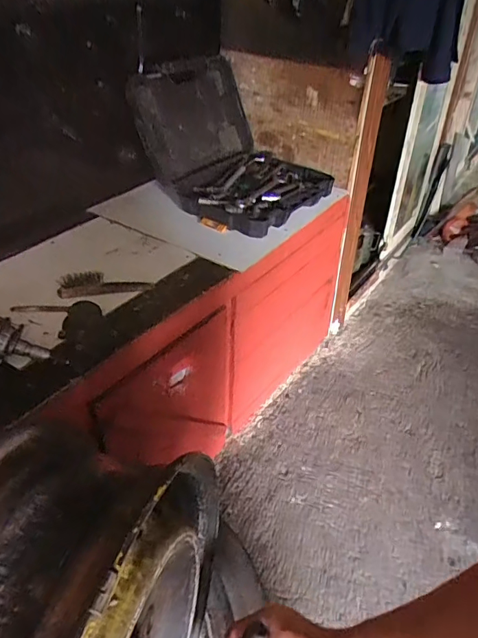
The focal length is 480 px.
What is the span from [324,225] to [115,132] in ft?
2.204

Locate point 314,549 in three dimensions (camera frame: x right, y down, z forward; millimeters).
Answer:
(208, 637, 1315)

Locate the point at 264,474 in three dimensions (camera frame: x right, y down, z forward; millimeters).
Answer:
(80, 485, 1482)

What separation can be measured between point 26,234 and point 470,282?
198.9 cm

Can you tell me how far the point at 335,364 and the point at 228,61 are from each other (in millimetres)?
1125

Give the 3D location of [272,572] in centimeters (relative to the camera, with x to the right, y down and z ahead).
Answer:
(9.0, 67.0, 125.9)

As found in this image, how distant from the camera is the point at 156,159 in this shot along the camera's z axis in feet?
4.516

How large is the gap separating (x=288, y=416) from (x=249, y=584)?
103.8cm

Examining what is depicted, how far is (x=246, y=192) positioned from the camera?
137.2 cm

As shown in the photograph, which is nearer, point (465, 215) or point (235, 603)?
point (235, 603)

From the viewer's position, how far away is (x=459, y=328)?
2083 mm

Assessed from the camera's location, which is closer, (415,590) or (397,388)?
(415,590)

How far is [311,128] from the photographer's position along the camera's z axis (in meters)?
1.517

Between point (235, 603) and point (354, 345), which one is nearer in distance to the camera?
point (235, 603)

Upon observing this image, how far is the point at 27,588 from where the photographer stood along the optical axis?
11.93 inches

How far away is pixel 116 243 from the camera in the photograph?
4.125 ft

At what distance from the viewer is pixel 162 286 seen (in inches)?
43.50

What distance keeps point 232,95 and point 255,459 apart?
1.188 meters

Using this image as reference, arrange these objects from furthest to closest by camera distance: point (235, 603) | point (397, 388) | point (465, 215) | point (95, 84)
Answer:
point (465, 215)
point (397, 388)
point (95, 84)
point (235, 603)

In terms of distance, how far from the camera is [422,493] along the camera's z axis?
57.95 inches

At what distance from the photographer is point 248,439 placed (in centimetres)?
158.1

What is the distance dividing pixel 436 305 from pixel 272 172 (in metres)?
1.102

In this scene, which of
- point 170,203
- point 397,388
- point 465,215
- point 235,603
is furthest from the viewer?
point 465,215
